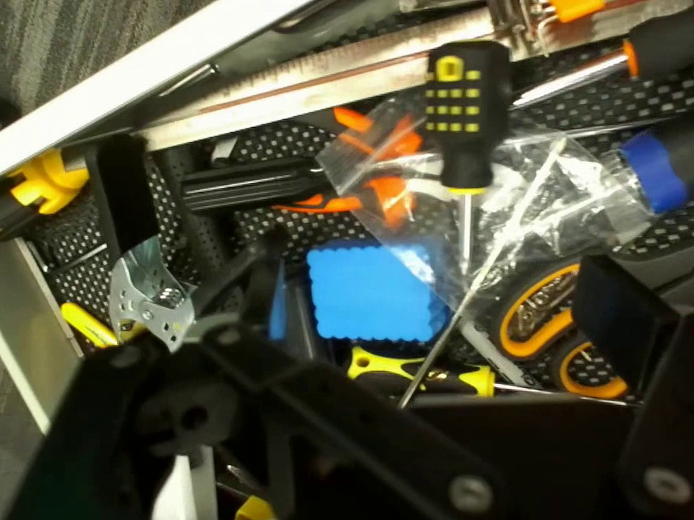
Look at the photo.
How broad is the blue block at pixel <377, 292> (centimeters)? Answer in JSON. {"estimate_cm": 6.1}
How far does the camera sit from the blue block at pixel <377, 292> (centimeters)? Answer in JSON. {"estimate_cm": 24.7}
